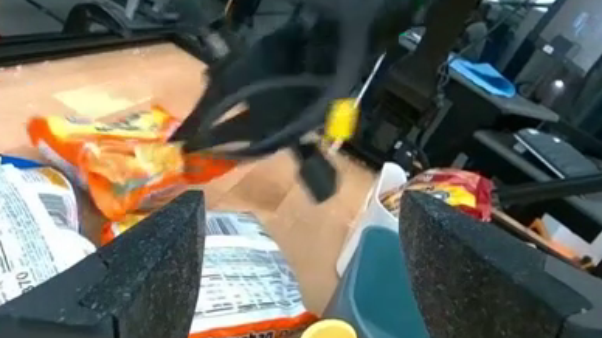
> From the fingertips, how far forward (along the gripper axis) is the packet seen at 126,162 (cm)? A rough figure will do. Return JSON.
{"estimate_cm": 24}
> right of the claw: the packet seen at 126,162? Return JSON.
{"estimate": false}
